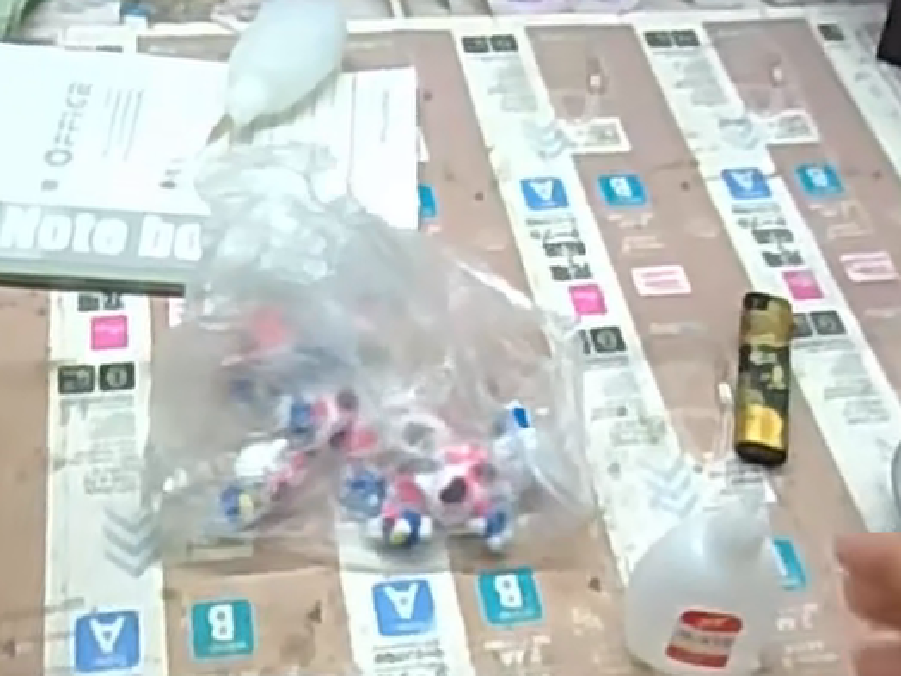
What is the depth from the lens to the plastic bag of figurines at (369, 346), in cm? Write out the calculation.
Edges: (154, 355), (578, 352)
Actual size across the view ≈ 14.5 cm
Size in the image = √((578 − 154)² + (355 − 352)²) = 424 px
Focal length ≈ 1350 px
Depth = focal length × actual size ÷ size in the image = 1350 × 14.5 ÷ 424 = 46.2 cm
